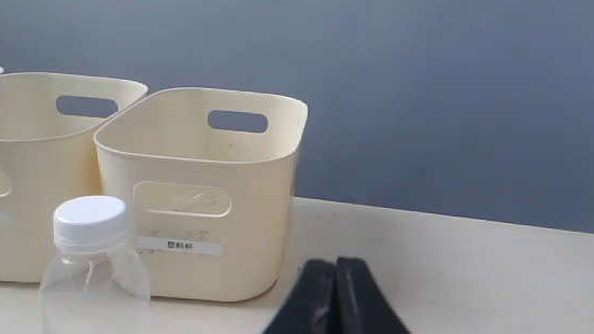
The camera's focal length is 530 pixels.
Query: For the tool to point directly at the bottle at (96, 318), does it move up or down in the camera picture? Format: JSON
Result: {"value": "down"}
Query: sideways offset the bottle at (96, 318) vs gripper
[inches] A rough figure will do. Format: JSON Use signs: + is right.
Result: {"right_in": -5}
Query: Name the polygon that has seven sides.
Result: A polygon with seven sides is a heptagon.
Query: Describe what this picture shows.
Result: Cream-coloured bins with cut-out handles and a clear bottle with a white cap sit on a light surface in front of a blue-grey background, with dark gripper tips at the bottom edge.
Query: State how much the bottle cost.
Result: I can't tell the bottle's price from the photo.
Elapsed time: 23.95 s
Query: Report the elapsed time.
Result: The elapsed time is 23.95 s.
